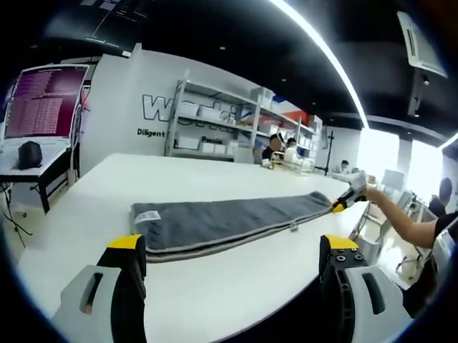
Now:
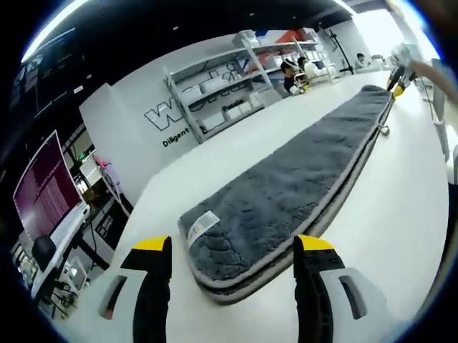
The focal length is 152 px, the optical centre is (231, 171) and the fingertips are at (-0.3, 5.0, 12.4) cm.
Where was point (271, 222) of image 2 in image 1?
[185, 234]
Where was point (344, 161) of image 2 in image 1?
[246, 229]
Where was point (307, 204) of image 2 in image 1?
[210, 237]
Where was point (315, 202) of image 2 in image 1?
[215, 238]
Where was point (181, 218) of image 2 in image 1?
[134, 204]
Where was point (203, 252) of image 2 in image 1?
[145, 230]
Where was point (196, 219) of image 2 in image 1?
[146, 211]
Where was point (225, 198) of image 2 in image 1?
[168, 210]
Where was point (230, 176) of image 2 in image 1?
[174, 198]
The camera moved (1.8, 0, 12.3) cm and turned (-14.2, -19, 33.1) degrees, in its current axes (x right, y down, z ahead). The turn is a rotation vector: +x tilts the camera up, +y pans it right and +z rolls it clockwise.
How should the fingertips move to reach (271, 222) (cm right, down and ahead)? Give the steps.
In image 1: (185, 234)
Lens distortion: too large to triangulate
Depth by eye ≈ 14.6 cm
Right of the camera ≈ 4.0 cm
Down from the camera ≈ 5.2 cm
Offset = (right, down, depth) - fingertips = (4.0, 5.2, 14.6) - (-0.3, 5.0, 12.4) = (4.3, 0.2, 2.2) cm
Would the fingertips close on that exact spot? no
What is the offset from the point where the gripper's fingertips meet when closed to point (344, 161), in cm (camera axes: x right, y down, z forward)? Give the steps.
In image 1: (246, 229)
Lens distortion: too large to triangulate
Depth by eye ≈ 16.0 cm
Right of the camera ≈ 14.9 cm
Down from the camera ≈ -1.3 cm
Offset = (right, down, depth) - fingertips = (14.9, -1.3, 16.0) - (-0.3, 5.0, 12.4) = (15.2, -6.3, 3.6) cm
Would the fingertips close on that exact spot? no
